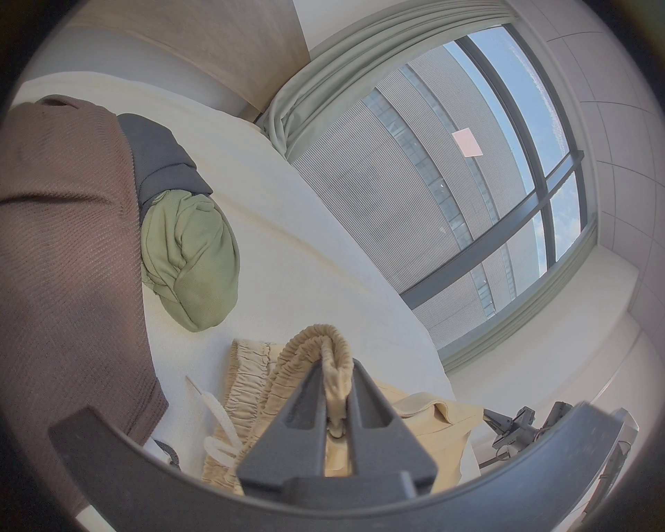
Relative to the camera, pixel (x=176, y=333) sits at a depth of 0.105 metres.
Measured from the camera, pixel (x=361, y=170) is 1.014 metres away.
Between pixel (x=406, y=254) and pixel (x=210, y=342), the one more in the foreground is pixel (x=210, y=342).
